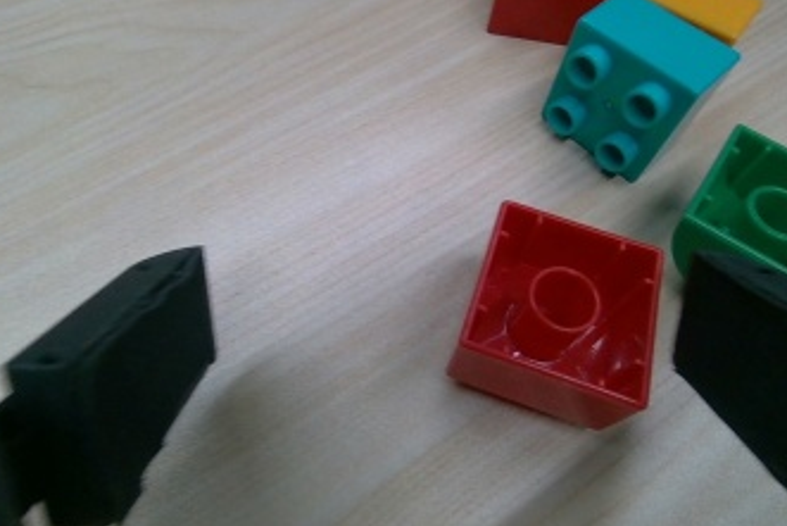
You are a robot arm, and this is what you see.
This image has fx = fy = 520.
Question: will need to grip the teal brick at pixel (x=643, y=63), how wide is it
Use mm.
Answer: 31 mm.

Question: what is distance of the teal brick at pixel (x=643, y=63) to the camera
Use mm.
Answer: 113 mm.

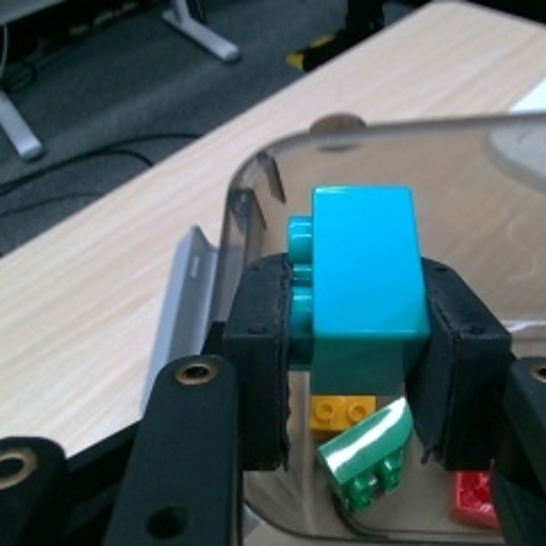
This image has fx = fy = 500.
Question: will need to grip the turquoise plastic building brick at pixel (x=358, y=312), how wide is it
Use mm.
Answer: 24 mm.

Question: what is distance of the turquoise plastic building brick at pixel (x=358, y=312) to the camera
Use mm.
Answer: 88 mm.

